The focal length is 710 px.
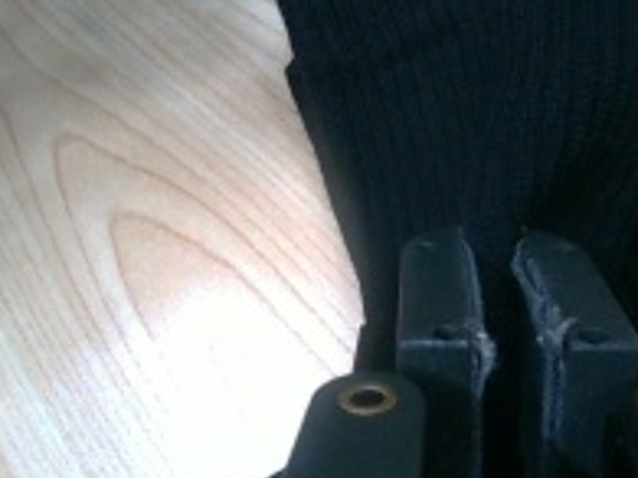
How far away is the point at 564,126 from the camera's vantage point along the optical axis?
0.326ft

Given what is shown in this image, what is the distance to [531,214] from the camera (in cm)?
9.9

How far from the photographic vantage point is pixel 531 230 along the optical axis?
0.326 ft

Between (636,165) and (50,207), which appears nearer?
(636,165)

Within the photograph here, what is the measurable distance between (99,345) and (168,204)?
31 mm

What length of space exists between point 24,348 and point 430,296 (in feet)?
0.338

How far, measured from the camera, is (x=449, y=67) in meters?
0.120

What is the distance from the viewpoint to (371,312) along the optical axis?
103 millimetres

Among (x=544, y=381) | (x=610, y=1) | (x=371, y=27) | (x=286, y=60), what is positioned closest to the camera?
(x=544, y=381)

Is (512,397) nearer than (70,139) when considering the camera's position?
Yes

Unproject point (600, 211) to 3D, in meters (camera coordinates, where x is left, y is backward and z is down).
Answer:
(-0.040, -0.097, -0.004)

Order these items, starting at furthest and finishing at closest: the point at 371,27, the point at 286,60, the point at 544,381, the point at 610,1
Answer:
the point at 286,60
the point at 371,27
the point at 610,1
the point at 544,381

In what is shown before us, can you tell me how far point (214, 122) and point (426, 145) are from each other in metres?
0.058

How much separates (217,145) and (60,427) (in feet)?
0.210

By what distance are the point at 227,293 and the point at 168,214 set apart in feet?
0.078

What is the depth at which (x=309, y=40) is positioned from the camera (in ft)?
0.441

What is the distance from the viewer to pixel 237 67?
0.524ft

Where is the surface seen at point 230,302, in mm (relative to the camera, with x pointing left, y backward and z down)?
(16, -140, 12)

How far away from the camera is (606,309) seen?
7.8 cm

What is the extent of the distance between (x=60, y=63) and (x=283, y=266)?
0.276ft

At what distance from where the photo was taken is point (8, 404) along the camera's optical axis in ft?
0.499

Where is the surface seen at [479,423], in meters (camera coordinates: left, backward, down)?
(-0.018, -0.077, 0.021)

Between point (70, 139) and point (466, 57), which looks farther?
point (70, 139)
